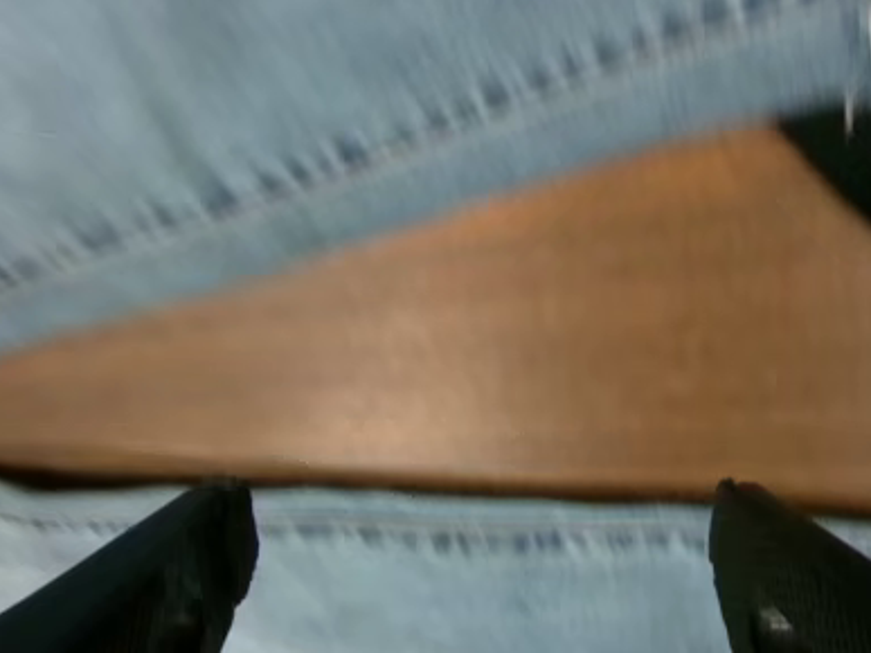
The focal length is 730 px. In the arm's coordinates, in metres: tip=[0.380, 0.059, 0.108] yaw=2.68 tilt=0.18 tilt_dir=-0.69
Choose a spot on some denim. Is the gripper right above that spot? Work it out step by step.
Denim: at (394, 573)
Spot straight below the gripper: (562, 207)
Gap right in the image ≈ -0.056 m
Gap up in the image ≈ -0.148 m
Image right, in the arm's axes = (cos(yaw), sin(yaw)) = (cos(2.68), sin(2.68)) = (-0.895, 0.445)
Image up, in the arm's axes = (-sin(yaw), cos(yaw)) = (-0.445, -0.895)
Move = gap right × image right + gap up × image up = -0.056 × (-0.895, 0.445) + (-0.148) × (-0.445, -0.895) = (0.116, 0.108) m
Target = tip + move = (0.380, 0.059) + (0.116, 0.108) = (0.496, 0.167) m
Distance to move = √(0.116² + 0.108²) = 0.158 m
Lined up (within 0.02 m)? 0.158 ≥ 0.02, so no
